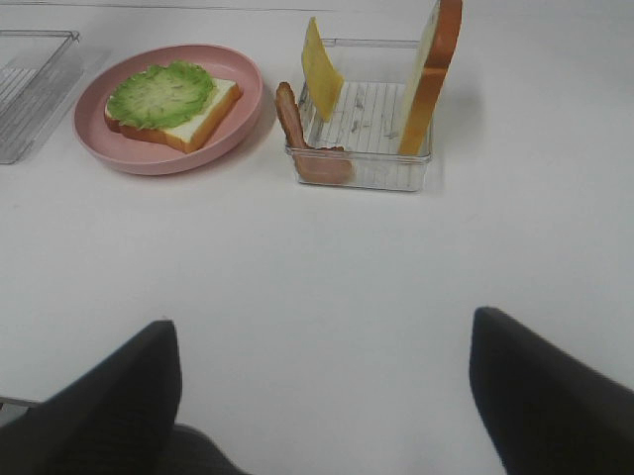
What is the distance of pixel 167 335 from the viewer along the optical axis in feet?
0.360

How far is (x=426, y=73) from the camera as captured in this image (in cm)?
41.7

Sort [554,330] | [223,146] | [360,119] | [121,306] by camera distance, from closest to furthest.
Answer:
[554,330] → [121,306] → [223,146] → [360,119]

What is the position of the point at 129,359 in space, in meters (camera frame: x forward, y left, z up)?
(0.096, 0.036, -0.027)

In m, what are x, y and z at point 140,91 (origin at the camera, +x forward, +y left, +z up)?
(0.549, 0.196, 0.141)

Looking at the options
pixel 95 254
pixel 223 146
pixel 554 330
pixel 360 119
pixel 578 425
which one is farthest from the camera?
pixel 360 119

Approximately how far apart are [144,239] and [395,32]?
41.9 centimetres

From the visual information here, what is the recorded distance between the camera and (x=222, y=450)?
331mm

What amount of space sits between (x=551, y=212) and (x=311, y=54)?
281 mm

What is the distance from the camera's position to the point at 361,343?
1.219ft

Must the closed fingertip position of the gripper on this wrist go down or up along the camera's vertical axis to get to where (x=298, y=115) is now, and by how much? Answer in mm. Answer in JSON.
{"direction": "up", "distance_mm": 126}

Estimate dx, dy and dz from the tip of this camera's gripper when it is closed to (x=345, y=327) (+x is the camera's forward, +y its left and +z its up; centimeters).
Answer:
(26.1, -2.1, -5.2)

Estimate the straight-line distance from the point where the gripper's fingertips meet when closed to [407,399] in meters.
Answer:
0.249

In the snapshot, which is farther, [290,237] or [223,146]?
[223,146]

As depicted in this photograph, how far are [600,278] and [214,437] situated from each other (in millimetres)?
315

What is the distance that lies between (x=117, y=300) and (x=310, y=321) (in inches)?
6.39

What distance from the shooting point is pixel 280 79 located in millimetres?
597

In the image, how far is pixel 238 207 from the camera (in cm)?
46.9

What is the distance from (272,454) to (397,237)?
7.91 inches

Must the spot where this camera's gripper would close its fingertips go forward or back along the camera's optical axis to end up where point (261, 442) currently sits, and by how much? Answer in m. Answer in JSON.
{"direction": "forward", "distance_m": 0.211}

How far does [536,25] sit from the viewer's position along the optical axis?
0.637 meters

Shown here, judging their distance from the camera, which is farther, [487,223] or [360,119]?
[360,119]

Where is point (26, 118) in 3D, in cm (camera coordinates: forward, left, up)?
(57.7, 33.6, 11.7)

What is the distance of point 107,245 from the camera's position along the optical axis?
0.449 m

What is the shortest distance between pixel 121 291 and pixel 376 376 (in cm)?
22.2

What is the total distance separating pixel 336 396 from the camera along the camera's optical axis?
34.8 centimetres

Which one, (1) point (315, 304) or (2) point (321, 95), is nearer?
(1) point (315, 304)
